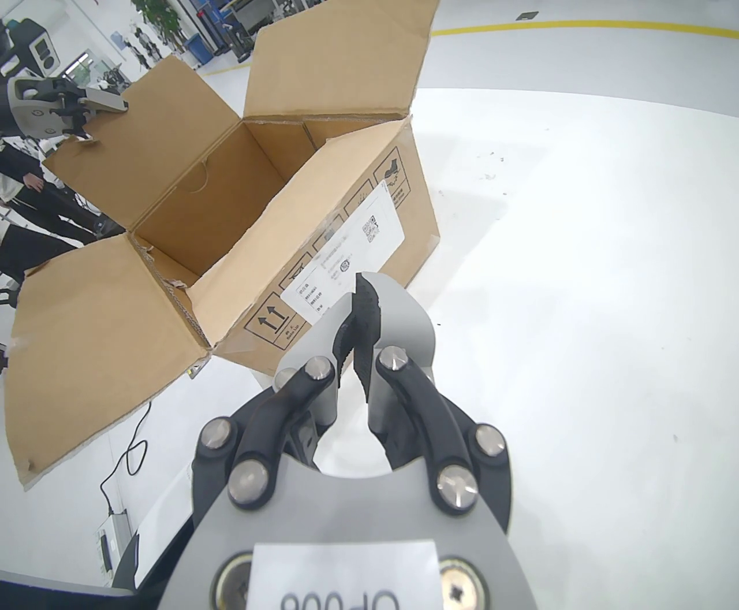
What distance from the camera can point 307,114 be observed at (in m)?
0.296

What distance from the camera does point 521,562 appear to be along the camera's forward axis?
0.177 m

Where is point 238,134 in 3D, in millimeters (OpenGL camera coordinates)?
(-177, 233, -396)

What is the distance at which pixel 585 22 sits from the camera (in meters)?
1.394

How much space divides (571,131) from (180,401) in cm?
151.7

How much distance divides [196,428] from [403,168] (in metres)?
1.270

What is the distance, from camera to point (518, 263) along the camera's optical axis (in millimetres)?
285

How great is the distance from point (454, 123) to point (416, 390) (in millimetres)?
502

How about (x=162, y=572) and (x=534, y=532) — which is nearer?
(x=534, y=532)

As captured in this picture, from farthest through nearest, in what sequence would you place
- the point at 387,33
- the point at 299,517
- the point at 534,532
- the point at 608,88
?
the point at 608,88 > the point at 387,33 > the point at 534,532 > the point at 299,517

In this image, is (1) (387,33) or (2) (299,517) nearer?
(2) (299,517)

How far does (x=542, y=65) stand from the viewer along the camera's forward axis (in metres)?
1.354

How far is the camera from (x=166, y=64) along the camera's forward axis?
352mm

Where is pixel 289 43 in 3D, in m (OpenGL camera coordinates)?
(-0.081, 0.296, -0.309)

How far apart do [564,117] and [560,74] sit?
57.42 inches

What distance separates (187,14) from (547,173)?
732.9 centimetres

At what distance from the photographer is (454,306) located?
29.2cm

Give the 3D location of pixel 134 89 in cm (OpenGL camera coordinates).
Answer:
(-29.7, 27.3, -34.0)

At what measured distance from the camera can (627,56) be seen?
1152 millimetres

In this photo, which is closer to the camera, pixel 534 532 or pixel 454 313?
pixel 534 532

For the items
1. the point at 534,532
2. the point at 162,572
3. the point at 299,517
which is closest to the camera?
the point at 299,517

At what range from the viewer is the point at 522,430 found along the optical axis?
216 mm
